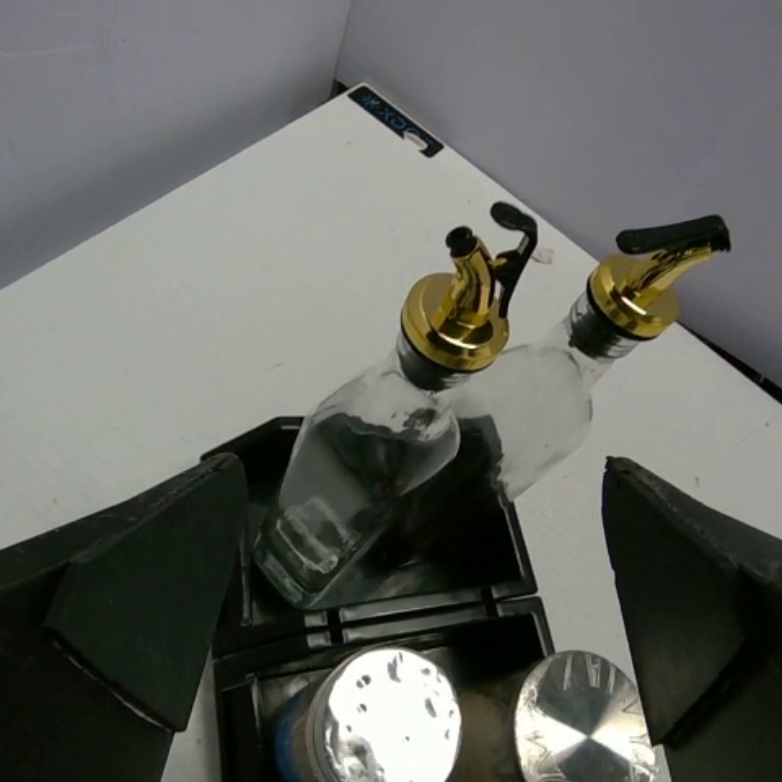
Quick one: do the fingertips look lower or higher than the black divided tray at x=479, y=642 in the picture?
The fingertips are higher in the picture.
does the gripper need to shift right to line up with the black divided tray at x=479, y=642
Yes
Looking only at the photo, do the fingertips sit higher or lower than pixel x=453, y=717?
In the photo, the fingertips appear higher than pixel x=453, y=717.
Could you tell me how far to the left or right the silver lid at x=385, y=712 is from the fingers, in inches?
Approximately 0.7 in left.
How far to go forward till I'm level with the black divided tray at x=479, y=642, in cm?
4.4 cm more.
